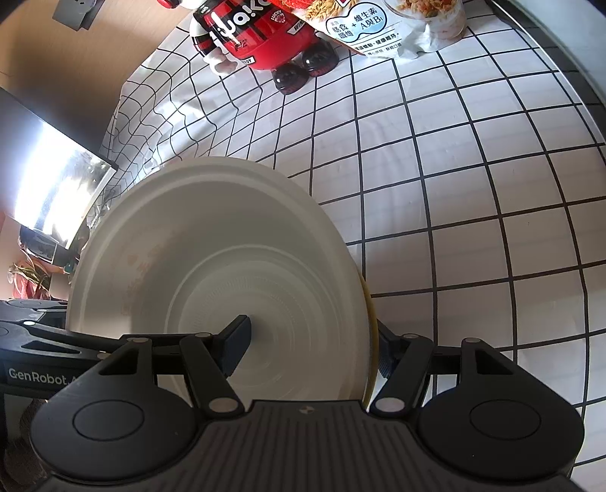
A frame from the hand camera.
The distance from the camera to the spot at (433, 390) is 5.1 in.
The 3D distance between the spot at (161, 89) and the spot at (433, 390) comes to 21.7 in.
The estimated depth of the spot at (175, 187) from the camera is 4.4 in.
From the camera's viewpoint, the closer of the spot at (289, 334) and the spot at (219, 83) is the spot at (289, 334).
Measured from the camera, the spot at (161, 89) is 15.3 in away.
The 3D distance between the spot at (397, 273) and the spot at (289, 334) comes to 3.3 in.
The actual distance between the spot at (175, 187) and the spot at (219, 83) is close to 13.3 in.
